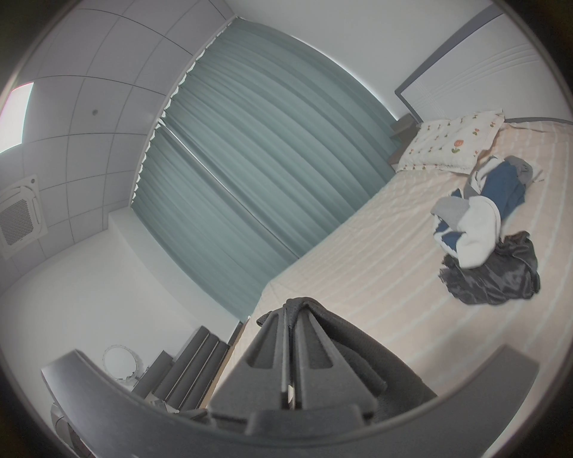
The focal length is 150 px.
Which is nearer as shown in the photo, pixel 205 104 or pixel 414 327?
pixel 414 327

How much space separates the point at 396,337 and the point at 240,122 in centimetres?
185.3

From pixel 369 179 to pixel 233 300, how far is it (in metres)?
2.407

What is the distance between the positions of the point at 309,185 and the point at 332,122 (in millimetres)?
630

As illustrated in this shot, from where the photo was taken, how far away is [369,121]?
44.89 inches

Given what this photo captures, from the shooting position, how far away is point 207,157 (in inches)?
59.62

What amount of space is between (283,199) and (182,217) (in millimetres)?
1417

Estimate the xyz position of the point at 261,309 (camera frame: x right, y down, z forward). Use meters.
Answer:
(-0.185, 0.625, 1.107)

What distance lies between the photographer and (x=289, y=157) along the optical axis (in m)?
1.379

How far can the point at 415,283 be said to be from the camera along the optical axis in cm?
35.0

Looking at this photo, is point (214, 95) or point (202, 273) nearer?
point (214, 95)

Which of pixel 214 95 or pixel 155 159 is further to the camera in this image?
pixel 155 159

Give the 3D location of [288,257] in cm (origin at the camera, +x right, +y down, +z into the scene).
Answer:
(3.0, 32.4, 173.7)

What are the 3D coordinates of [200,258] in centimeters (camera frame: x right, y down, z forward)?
(-121.8, 42.2, 202.9)

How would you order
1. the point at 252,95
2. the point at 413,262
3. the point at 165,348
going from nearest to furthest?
the point at 413,262 → the point at 252,95 → the point at 165,348

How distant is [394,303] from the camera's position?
363 millimetres

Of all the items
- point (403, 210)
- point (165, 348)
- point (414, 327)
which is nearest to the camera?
point (414, 327)

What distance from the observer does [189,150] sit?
1520 mm

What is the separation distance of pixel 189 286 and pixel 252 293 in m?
1.078

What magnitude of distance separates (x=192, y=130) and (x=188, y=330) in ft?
8.911

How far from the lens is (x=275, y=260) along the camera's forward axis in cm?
178.5

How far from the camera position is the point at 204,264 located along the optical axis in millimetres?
2058

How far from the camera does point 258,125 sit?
1.319m
